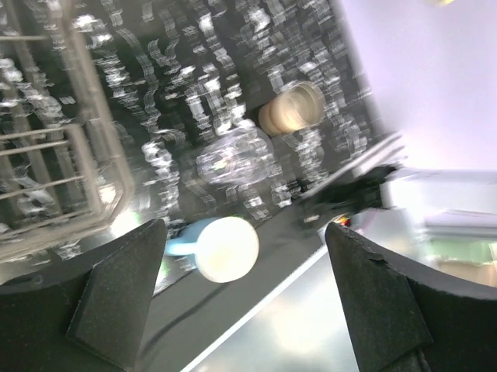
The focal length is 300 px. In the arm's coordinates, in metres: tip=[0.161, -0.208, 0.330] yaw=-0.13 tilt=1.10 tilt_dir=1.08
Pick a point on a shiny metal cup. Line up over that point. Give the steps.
Shiny metal cup: at (293, 108)
Going straight down, the gripper lands at: (115, 225)
Error right in the picture ≈ 0.258 m
Error up in the picture ≈ 0.201 m
Picture right, in the arm's axes = (cos(yaw), sin(yaw)) = (cos(-0.13), sin(-0.13)) = (0.992, -0.130)
Picture up, in the arm's axes = (-sin(yaw), cos(yaw)) = (0.130, 0.992)
Move = error right × picture right + error up × picture up = 0.258 × (0.992, -0.130) + 0.201 × (0.130, 0.992) = (0.282, 0.166) m
Goal = tip + move = (0.161, -0.208) + (0.282, 0.166) = (0.443, -0.042) m
Distance to move = √(0.282² + 0.166²) = 0.327 m
Lined up before moving (within 0.02 m)? 0.327 ≥ 0.02, so no
